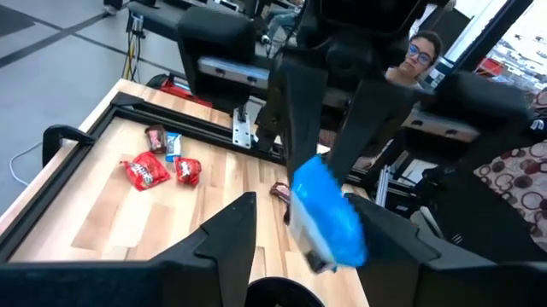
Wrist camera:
Question: the red candy near (147, 171), width
Measure in millimeters. Return JSON.
Answer: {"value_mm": 67}

Question: From this vantage point, how far off is the red candy near (147, 171)? Measure in millimeters. Return JSON.
Answer: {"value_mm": 541}

